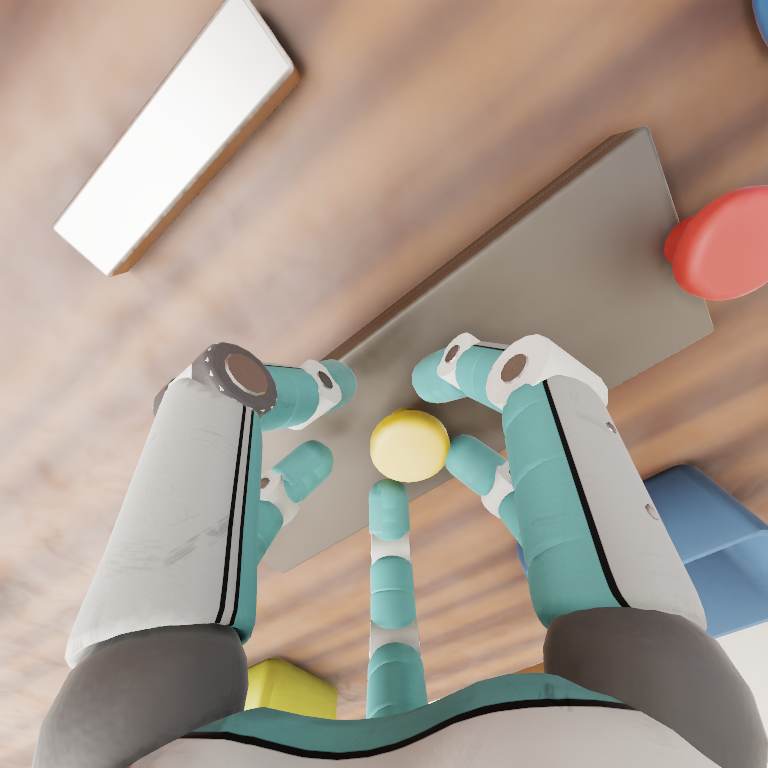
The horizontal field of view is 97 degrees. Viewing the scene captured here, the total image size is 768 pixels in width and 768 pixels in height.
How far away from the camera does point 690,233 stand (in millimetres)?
107

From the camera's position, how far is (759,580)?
0.676 feet

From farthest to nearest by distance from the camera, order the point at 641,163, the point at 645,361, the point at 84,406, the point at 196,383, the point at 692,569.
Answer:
the point at 692,569, the point at 84,406, the point at 645,361, the point at 641,163, the point at 196,383

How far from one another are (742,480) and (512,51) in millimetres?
268

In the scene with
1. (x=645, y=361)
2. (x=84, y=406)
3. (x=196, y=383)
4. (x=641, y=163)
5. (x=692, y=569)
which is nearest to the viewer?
(x=196, y=383)

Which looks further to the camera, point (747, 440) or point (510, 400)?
point (747, 440)

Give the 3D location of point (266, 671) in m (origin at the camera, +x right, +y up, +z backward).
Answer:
(-0.100, -0.244, -0.288)

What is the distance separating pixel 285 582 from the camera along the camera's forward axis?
25.0 cm

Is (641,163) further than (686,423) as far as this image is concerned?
No

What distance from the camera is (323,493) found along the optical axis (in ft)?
0.597

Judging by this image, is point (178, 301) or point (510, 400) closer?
point (510, 400)

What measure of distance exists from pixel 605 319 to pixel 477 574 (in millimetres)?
202

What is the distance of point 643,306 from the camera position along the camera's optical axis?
5.40 inches

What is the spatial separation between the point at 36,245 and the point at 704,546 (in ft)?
1.091

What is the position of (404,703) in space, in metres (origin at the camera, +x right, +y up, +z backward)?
(0.006, -0.094, -0.100)

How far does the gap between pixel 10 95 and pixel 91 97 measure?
0.028m

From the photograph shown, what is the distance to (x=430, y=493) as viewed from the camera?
8.31 inches

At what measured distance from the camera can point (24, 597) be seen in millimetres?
252

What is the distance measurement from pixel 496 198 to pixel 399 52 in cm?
5.9

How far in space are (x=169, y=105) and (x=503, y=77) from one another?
0.113 m

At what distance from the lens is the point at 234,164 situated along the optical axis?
0.129 meters

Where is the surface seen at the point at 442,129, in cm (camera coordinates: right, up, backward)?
(2.2, 9.4, -12.5)

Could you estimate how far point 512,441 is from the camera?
0.203 ft
